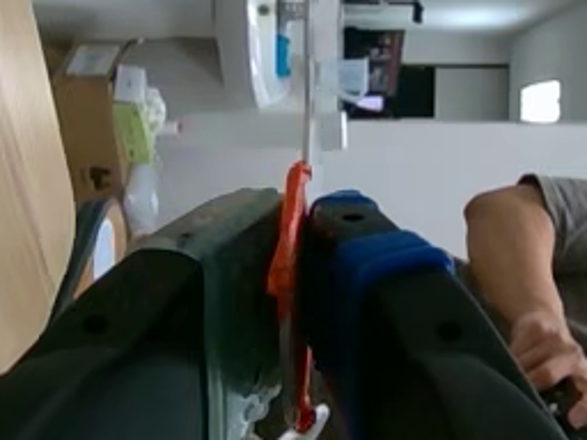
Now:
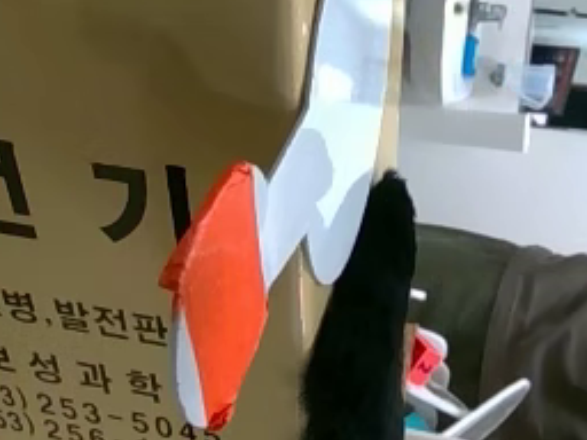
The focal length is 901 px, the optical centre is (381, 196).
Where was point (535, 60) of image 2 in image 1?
[350, 54]
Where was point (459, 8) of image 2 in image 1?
[265, 9]
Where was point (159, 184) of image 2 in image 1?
out of view
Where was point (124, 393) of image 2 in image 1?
out of view
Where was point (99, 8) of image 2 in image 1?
out of view
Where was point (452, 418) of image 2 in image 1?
out of view
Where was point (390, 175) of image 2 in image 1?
out of view
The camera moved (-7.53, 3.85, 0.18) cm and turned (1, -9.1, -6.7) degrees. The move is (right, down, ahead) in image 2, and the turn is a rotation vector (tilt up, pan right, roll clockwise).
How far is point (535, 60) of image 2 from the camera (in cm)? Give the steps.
Same point in image 1: (350, 54)
Lens distortion: small
With the camera's turn undone = (350, 54) rotated by (-1, 9.1, 6.7) degrees = (509, 75)
Disparity in x = 509 - 535 = -26 px
Pixels from centre = 509 - 381 = 128 px
Depth = (focal length × move right - pixels from centre × move ahead) / disparity = (901 × (-7.53) - 128 × 0.18) / (-26) = (-6784.53 - 23.04) / (-26) = -6807.57 / (-26) = 261.8 cm
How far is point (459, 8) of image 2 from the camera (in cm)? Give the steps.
Same point in image 1: (265, 9)
Lens distortion: small
With the camera's turn undone = (265, 9) rotated by (-1, 9.1, 6.7) degrees = (430, 23)
Disparity in x = 430 - 459 = -29 px
Pixels from centre = 430 - 381 = 49 px
Depth = (focal length × move right - pixels from centre × move ahead) / disparity = (901 × (-7.53) - 49 × 0.18) / (-29) = (-6784.53 - 8.82) / (-29) = -6793.35 / (-29) = 234.3 cm
